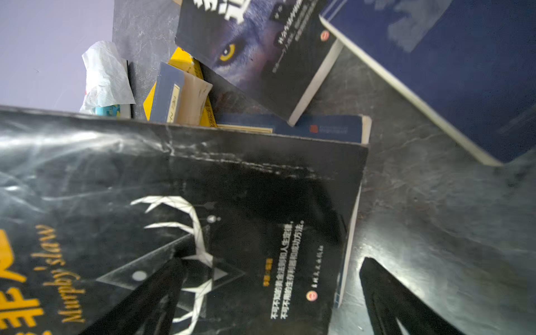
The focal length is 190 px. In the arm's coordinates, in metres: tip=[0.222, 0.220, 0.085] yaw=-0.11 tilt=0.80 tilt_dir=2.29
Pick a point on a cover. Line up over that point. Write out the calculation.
Cover: pixel (116, 192)
Spot straight below the gripper: (268, 268)
Gap right in the image ~ -0.038 m
Gap up in the image ~ 0.039 m
Image right, in the arm's axes = (cos(yaw), sin(yaw)) = (cos(-0.11), sin(-0.11)) = (0.994, -0.110)
Image up, in the arm's axes = (-sin(yaw), cos(yaw)) = (0.110, 0.994)
Move = gap right * image right + gap up * image up = -0.038 * (0.994, -0.110) + 0.039 * (0.110, 0.994) = (-0.033, 0.043) m
Goal = tip + move = (0.222, 0.220) + (-0.033, 0.043) = (0.189, 0.263) m
Length of the move = sqrt((-0.033)**2 + 0.043**2) = 0.054 m
Lined up to begin with (within 0.02 m)? 0.054 >= 0.02, so no
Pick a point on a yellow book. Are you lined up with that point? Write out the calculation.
Yellow book: pixel (181, 60)
Spot straight below the gripper: (268, 268)
Gap right in the image ~ -0.195 m
Gap up in the image ~ 0.190 m
Image right, in the arm's axes = (cos(yaw), sin(yaw)) = (cos(-0.11), sin(-0.11)) = (0.994, -0.110)
Image up, in the arm's axes = (-sin(yaw), cos(yaw)) = (0.110, 0.994)
Move = gap right * image right + gap up * image up = -0.195 * (0.994, -0.110) + 0.190 * (0.110, 0.994) = (-0.173, 0.210) m
Goal = tip + move = (0.222, 0.220) + (-0.173, 0.210) = (0.049, 0.430) m
Length of the move = sqrt((-0.173)**2 + 0.210**2) = 0.272 m
Lined up (within 0.02 m)? 0.272 >= 0.02, so no
